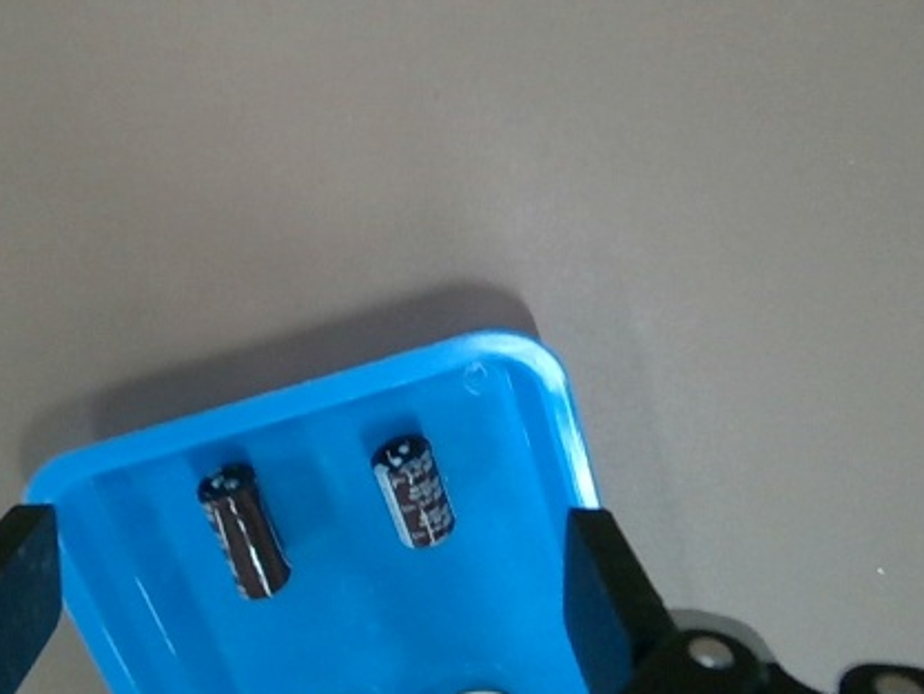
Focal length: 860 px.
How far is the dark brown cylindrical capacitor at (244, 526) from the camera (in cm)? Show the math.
Actual size ≈ 6.6 cm
Opposite edges: (219, 468), (273, 593)
Size in pixels = √((273 - 219)² + (593 - 468)²) = 136 px
Distance = focal length × actual size / size in pixels = 860 × 6.6 / 136 = 41.7 cm
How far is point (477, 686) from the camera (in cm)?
47.6
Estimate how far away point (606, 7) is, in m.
0.37
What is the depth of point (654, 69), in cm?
37.9
